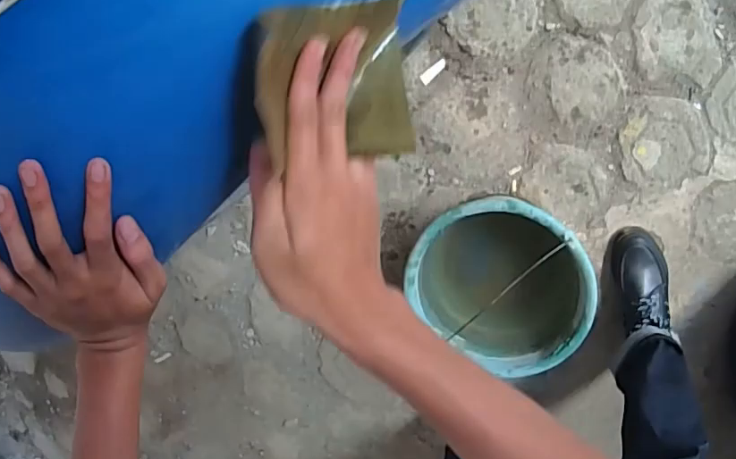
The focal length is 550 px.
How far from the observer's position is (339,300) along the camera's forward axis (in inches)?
12.63

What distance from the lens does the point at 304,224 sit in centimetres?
30.9

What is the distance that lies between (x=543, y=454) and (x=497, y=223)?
69.7cm

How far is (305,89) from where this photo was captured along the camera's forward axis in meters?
0.302

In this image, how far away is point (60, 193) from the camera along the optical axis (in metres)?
0.267

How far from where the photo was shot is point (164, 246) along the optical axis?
368mm

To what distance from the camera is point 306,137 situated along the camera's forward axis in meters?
0.309

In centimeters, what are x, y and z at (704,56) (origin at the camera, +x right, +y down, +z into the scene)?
(59.3, -31.3, 81.0)

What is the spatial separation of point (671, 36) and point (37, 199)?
942 mm

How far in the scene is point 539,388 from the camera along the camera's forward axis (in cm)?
101.7

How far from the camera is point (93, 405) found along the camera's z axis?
1.089 ft

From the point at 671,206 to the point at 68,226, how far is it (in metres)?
0.967

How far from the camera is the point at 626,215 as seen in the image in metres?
0.933

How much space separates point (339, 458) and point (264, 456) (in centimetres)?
19.9

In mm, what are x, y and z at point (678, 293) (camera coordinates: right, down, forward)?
(612, 129, 959)

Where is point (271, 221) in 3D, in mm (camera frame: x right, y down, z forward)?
(-54, -4, 303)
